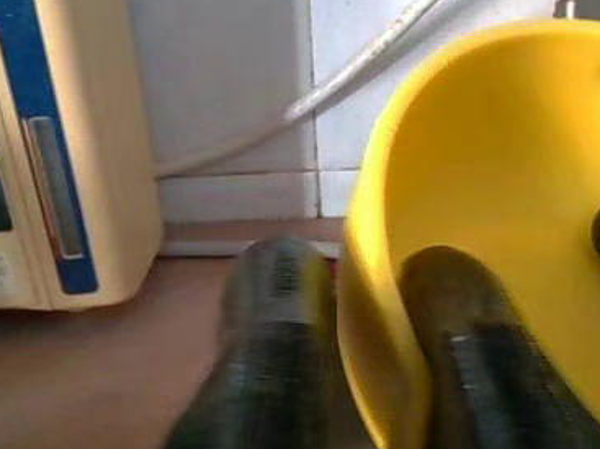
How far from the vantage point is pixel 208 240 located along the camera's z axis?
0.45 m

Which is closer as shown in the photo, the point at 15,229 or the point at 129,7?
the point at 15,229

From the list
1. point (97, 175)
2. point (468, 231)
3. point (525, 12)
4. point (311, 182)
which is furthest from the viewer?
point (311, 182)

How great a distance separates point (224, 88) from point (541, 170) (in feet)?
1.06

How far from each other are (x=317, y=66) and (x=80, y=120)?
19.4cm

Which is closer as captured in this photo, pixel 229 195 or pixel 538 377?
pixel 538 377

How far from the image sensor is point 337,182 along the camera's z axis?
0.47 m

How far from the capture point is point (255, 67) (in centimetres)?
44.4

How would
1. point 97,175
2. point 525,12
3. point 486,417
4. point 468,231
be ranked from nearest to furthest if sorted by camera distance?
point 486,417 < point 468,231 < point 97,175 < point 525,12

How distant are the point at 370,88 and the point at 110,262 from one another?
0.714 ft

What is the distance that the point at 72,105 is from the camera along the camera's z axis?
29.2cm

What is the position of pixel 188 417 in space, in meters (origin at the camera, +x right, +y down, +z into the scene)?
(-0.011, 0.020, 0.067)

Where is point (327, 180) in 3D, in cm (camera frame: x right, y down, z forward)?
(2.0, -3.2, 47.0)

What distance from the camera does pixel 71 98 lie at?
29.1cm

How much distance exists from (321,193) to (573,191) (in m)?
0.32

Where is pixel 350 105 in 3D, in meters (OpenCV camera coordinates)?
(0.035, -0.082, 0.451)

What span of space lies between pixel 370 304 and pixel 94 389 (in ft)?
0.80

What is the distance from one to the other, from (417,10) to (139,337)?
258mm

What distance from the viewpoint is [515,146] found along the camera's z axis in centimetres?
15.1

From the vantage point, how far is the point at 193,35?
438 mm

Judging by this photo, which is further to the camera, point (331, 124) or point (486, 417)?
point (331, 124)

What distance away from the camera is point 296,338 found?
0.07 meters

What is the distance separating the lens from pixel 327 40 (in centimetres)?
43.8
